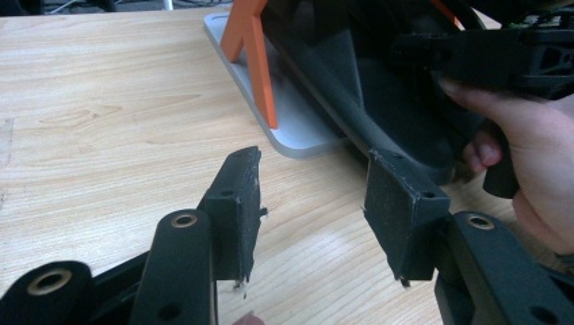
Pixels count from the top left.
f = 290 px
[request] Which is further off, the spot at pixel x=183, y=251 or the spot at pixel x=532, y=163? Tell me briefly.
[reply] Looks like the spot at pixel x=532, y=163.
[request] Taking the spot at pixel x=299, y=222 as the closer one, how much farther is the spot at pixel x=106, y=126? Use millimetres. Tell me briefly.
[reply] I'd say 35 mm.
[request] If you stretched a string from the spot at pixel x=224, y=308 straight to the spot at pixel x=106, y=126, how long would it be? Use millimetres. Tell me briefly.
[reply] Around 182 mm.
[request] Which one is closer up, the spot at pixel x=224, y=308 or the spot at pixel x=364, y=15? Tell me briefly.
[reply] The closer one is the spot at pixel x=224, y=308.
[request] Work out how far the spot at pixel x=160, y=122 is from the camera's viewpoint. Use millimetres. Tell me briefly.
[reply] About 260 mm.
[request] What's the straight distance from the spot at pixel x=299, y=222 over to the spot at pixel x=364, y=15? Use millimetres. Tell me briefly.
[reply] 189 mm
